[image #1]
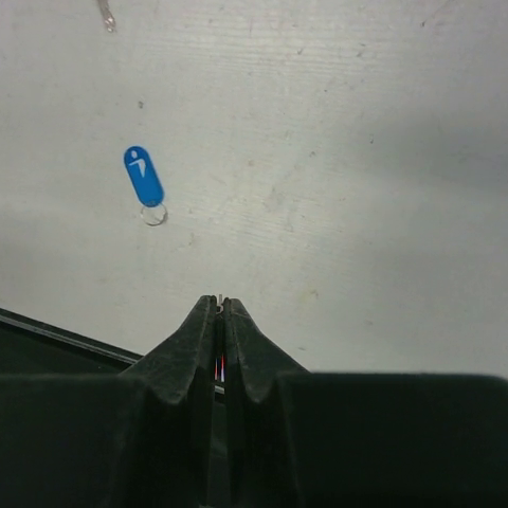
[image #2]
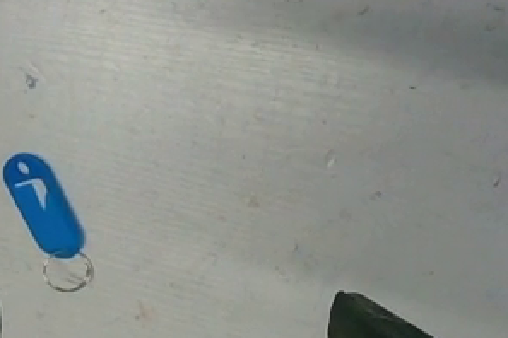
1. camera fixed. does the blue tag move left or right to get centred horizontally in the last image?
right
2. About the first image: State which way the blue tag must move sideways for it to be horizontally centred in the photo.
right
